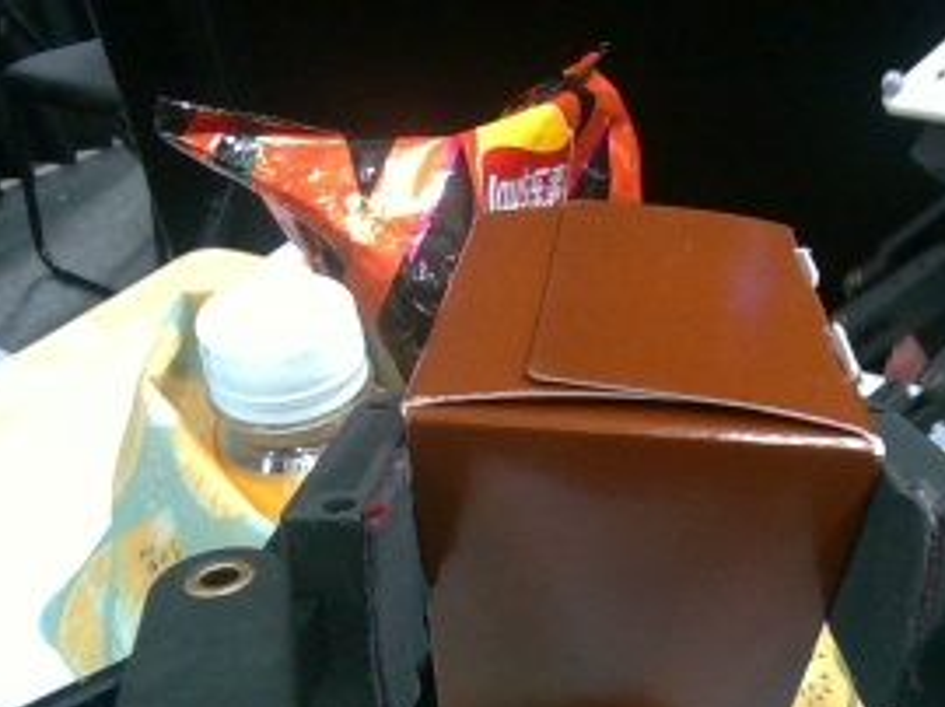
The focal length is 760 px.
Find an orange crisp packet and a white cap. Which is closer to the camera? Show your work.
Orange crisp packet: at (379, 201), depth ~ 19.0 cm
White cap: at (281, 337), depth ~ 13.7 cm
Comparison: 13.7 < 19.0
Closer to the camera: white cap
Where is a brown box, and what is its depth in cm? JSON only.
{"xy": [645, 446], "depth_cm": 8.1}
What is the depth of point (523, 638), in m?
0.096
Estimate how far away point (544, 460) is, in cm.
8.2
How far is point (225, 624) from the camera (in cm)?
6.5
